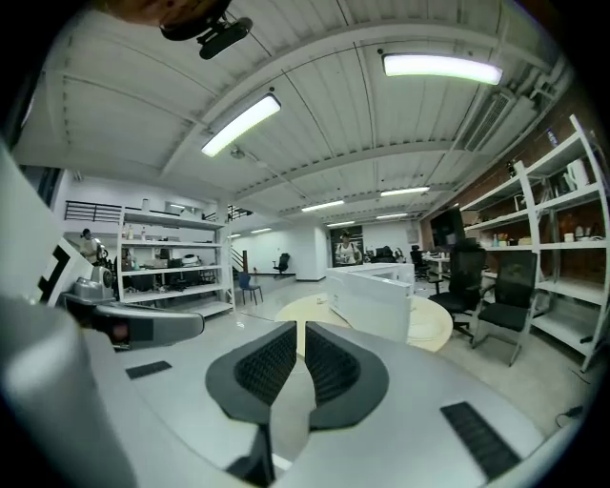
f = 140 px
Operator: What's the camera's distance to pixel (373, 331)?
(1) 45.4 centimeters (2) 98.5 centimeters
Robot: (1) 45.4 centimeters
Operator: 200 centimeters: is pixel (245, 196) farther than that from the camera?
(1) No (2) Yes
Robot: (2) Yes
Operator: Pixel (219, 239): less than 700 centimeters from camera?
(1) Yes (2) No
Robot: (1) Yes
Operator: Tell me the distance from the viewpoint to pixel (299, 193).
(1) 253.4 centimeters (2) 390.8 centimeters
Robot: (2) 390.8 centimeters
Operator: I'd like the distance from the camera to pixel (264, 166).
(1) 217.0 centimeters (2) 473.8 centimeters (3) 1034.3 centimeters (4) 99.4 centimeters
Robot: (1) 217.0 centimeters
